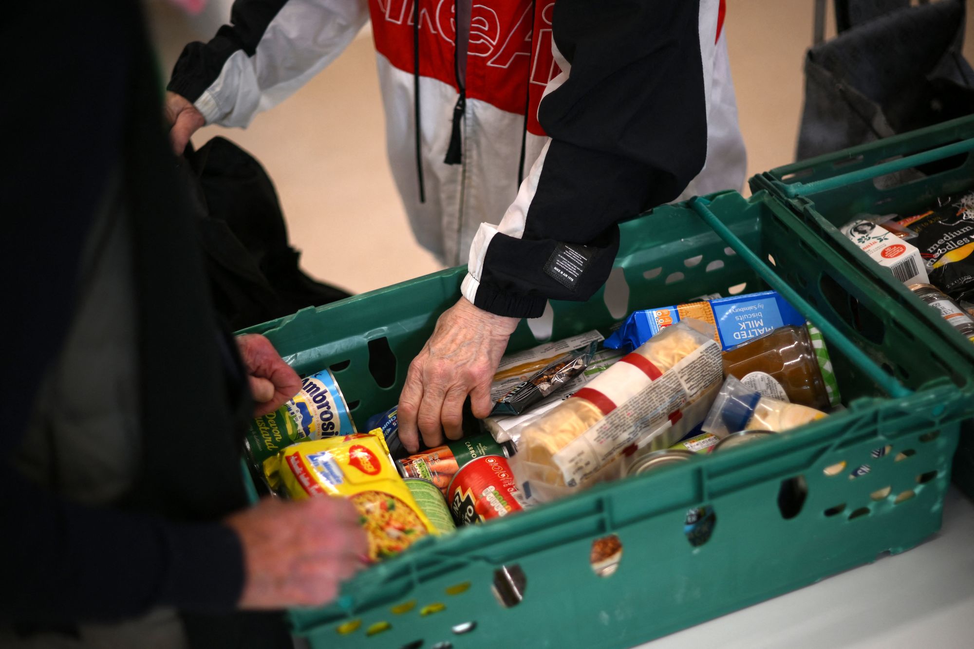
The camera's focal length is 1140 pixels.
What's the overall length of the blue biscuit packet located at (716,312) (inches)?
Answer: 7.3 in
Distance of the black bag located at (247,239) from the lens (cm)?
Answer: 137.1 cm
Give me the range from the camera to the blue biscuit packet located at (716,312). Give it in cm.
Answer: 108.7 cm
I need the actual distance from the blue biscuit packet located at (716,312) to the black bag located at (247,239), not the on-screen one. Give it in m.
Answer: 0.586 m
